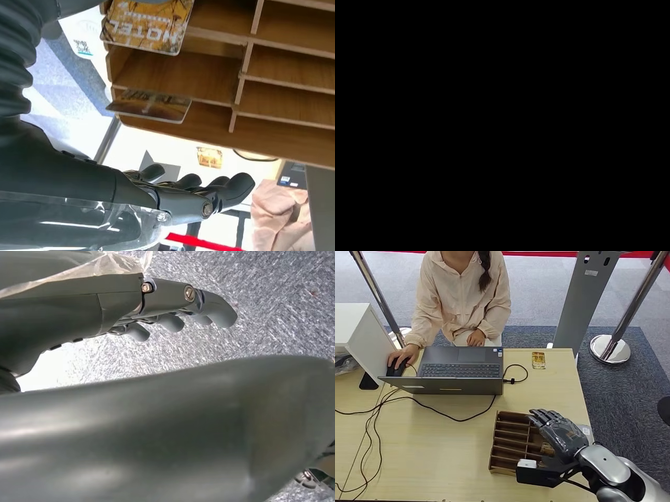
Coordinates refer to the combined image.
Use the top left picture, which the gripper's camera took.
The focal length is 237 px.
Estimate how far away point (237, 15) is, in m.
0.160
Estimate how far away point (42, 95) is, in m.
2.032
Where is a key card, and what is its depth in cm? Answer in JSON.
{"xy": [145, 19], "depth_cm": 15.1}
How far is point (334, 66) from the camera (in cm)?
16.6
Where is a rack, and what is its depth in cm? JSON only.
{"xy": [307, 97], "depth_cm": 18.2}
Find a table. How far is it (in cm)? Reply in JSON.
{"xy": [176, 144], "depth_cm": 53.1}
